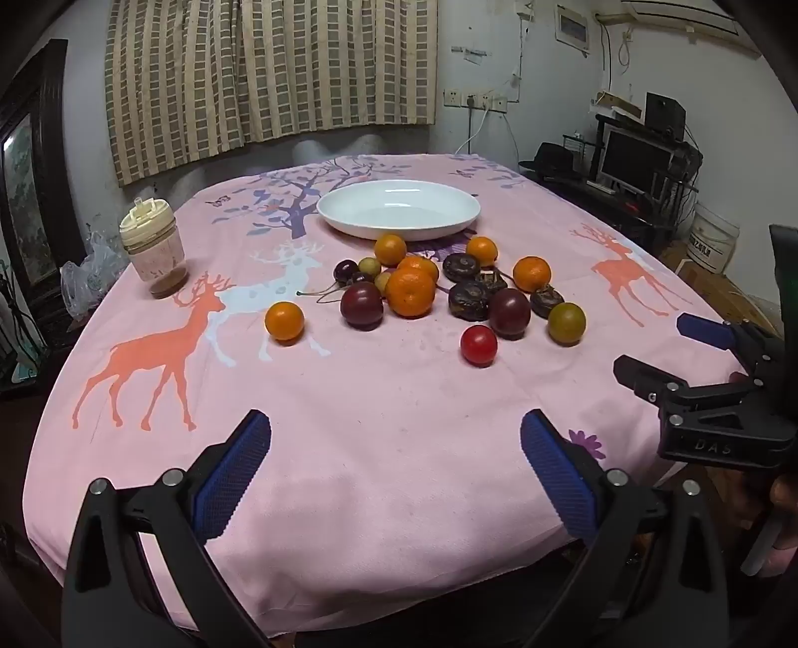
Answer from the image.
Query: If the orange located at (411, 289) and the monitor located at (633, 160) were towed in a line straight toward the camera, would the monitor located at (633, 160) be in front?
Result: no
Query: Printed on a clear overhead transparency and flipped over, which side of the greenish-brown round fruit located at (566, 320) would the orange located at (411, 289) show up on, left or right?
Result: right
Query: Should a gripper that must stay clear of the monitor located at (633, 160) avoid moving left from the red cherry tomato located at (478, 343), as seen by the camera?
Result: no
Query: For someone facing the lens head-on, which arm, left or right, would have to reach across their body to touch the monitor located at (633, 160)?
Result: right
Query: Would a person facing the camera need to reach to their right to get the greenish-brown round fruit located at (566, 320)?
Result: no
